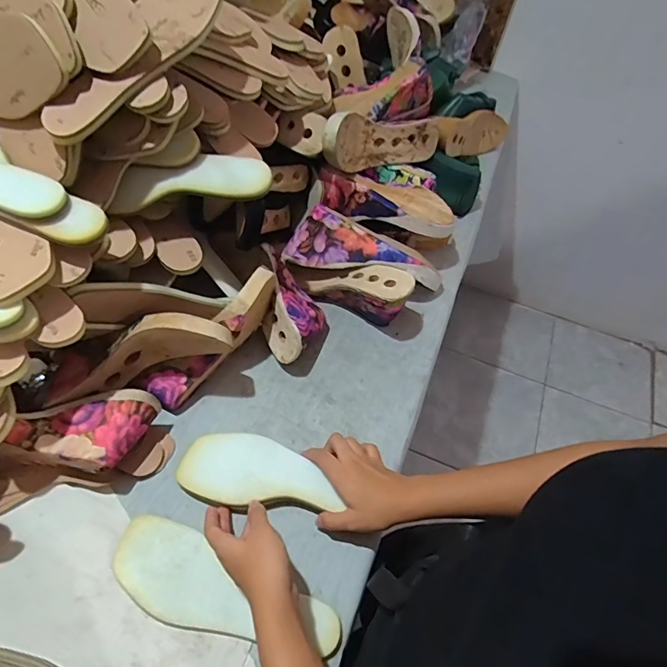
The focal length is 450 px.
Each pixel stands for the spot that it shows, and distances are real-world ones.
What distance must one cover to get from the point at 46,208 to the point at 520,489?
0.513 metres

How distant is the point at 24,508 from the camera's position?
0.507m

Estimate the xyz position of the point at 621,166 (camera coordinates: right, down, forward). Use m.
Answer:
(0.853, -0.493, 1.339)

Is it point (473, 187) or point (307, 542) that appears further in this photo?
point (473, 187)

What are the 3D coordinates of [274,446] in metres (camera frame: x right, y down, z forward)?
(-0.072, 0.136, 0.548)

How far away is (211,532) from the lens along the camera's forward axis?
0.459m

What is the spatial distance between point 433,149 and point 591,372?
1217 millimetres

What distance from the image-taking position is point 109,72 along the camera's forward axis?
449 mm

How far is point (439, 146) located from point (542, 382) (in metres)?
1.057

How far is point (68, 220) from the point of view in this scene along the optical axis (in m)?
0.436

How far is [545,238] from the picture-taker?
1.615 meters

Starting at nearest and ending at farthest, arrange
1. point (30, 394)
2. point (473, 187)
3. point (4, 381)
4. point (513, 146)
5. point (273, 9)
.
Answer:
point (4, 381), point (30, 394), point (273, 9), point (473, 187), point (513, 146)

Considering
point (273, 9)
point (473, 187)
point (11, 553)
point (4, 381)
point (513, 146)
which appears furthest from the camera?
point (513, 146)

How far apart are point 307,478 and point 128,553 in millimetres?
204

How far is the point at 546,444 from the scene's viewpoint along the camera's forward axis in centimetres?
143.6

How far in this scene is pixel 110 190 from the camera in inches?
20.30

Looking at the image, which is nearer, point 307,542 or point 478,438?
point 307,542

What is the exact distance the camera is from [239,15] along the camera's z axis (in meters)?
0.597

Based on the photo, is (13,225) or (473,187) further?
(473,187)

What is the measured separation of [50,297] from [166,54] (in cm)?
27.6

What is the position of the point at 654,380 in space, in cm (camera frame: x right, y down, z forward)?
(114.5, 16.8, 161.4)

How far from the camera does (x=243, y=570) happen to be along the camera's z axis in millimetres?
405

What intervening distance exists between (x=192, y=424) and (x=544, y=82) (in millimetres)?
1169
